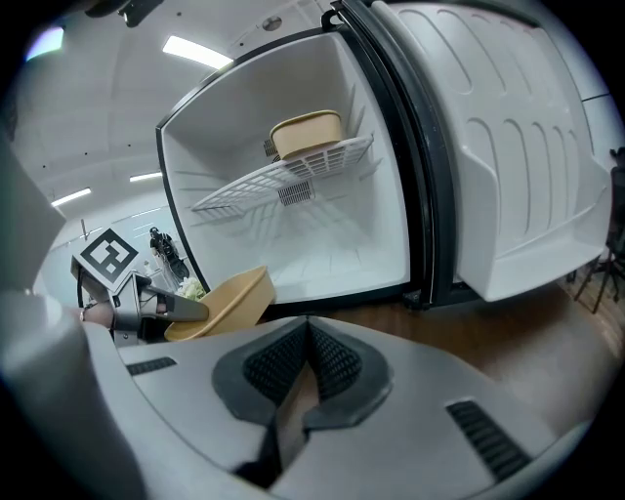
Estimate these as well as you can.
In terms of distance to the camera, between pixel (221, 225) and pixel (271, 332) the larger belongs to pixel (221, 225).
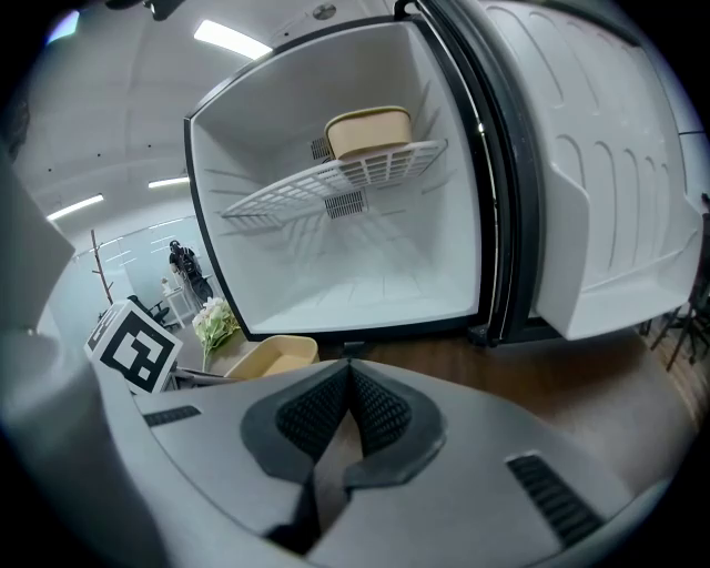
In terms of distance to the camera, between pixel (275, 161) and pixel (445, 342) the larger belongs to pixel (275, 161).
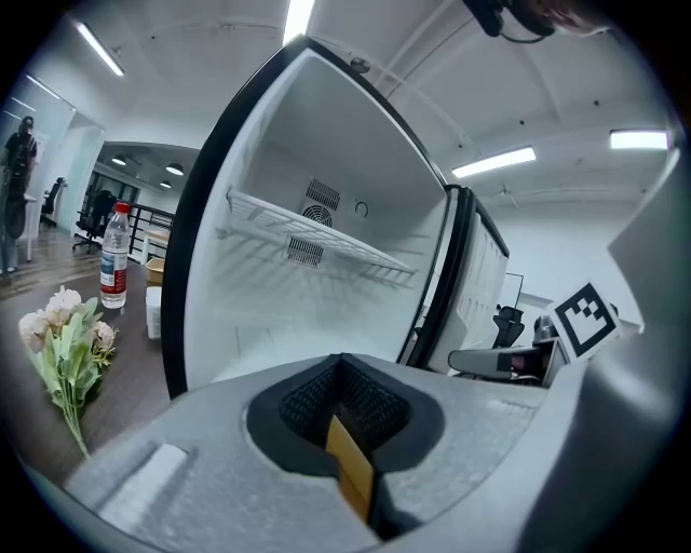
In terms of distance to the camera, between pixel (334, 205) and pixel (435, 278) the larger belongs to pixel (334, 205).
